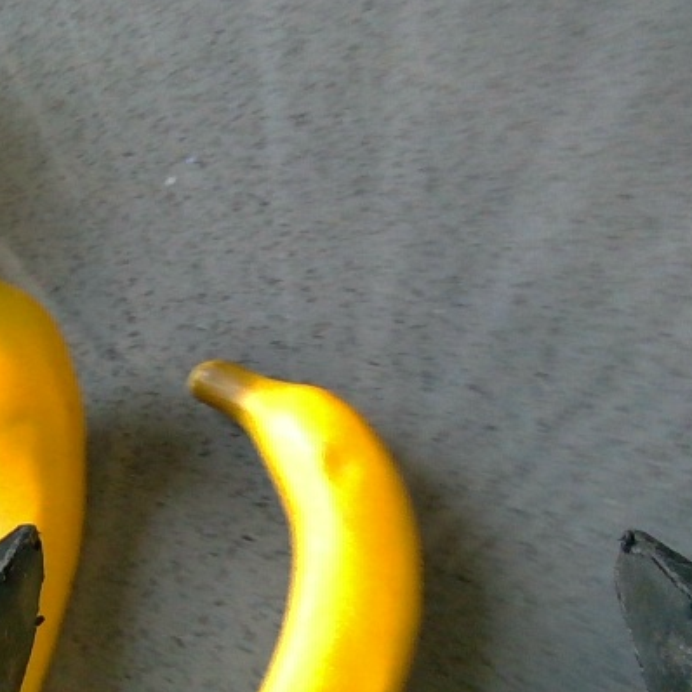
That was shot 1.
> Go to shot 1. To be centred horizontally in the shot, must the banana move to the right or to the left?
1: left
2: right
2
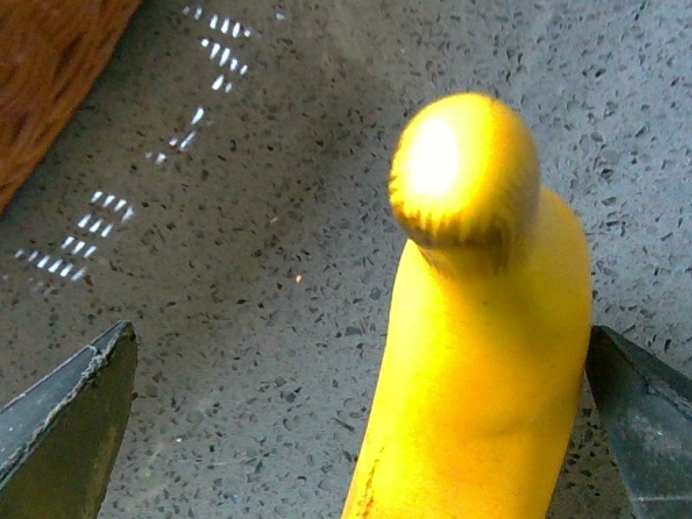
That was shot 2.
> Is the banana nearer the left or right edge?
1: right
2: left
1
